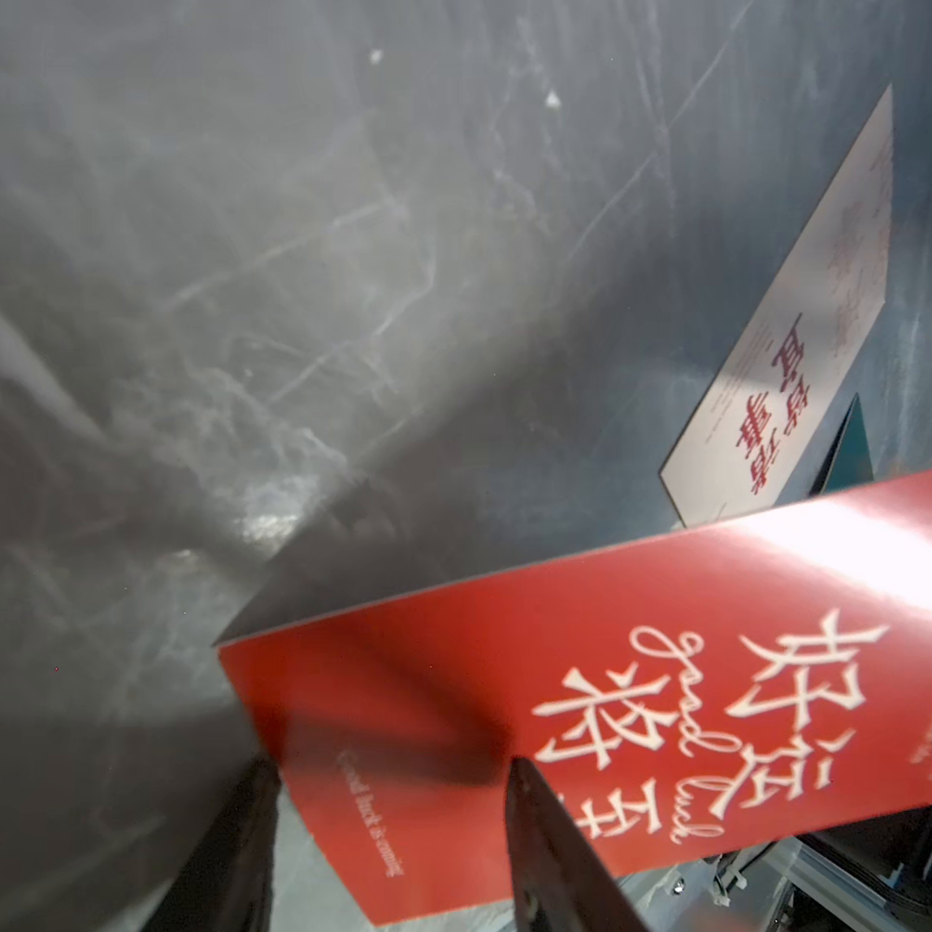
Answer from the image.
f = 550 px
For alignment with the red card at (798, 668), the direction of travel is right.
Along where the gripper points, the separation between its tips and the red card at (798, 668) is 0.9 cm.
